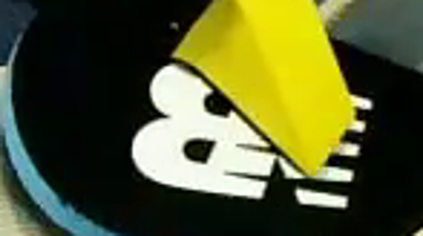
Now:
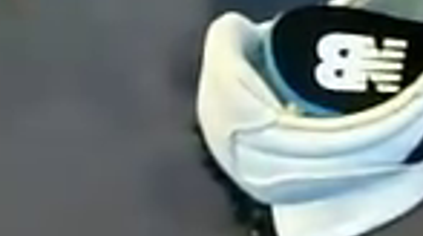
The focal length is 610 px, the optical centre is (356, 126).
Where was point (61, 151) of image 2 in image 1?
out of view
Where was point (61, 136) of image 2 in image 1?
out of view
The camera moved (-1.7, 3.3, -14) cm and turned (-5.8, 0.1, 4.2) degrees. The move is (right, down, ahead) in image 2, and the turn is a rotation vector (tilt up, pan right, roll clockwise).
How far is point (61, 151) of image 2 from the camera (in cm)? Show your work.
Match in image 1: out of view, so can't triangulate
Estimated depth ≈ 35.7 cm
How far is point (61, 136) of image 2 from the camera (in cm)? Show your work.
Match in image 1: out of view, so can't triangulate
Estimated depth ≈ 36.4 cm
